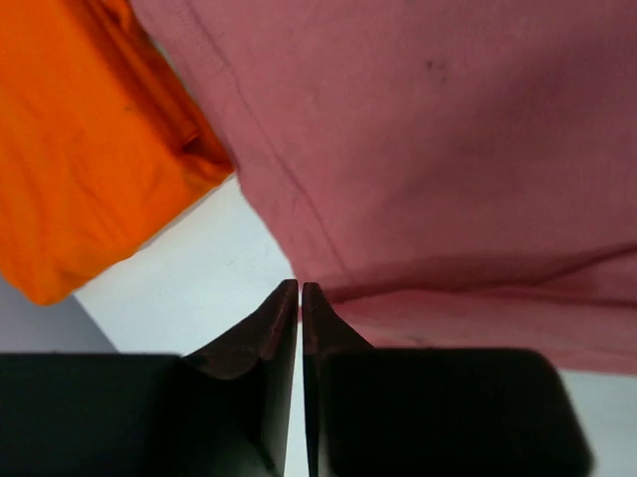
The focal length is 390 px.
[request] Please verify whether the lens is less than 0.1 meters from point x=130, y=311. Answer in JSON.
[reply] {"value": false}
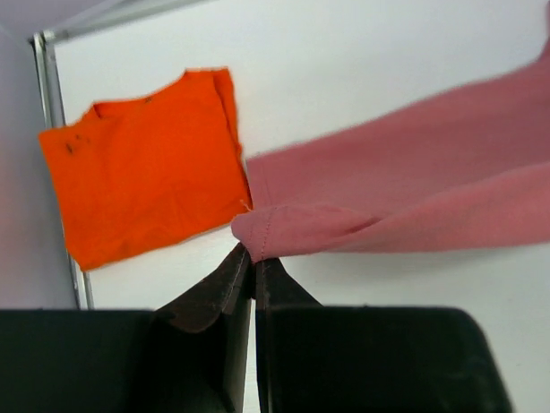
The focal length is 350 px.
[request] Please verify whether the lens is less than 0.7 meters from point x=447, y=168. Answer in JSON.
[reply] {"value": true}
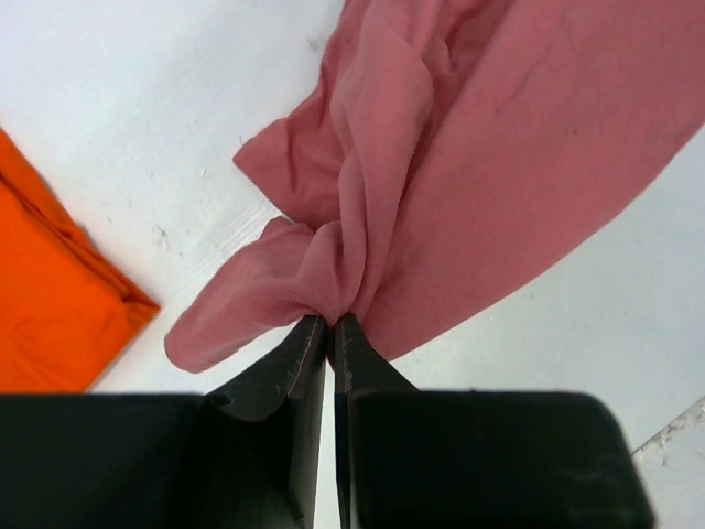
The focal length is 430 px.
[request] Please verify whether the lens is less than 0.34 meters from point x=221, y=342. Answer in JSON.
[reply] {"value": true}
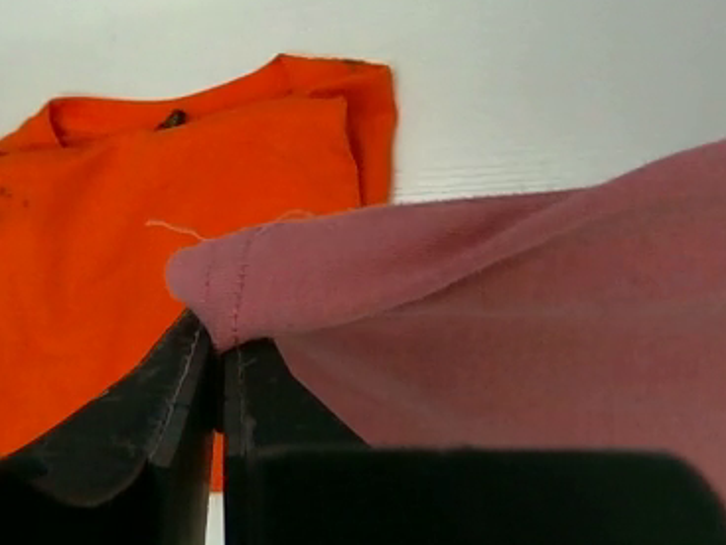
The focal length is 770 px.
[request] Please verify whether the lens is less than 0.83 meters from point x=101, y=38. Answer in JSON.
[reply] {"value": true}
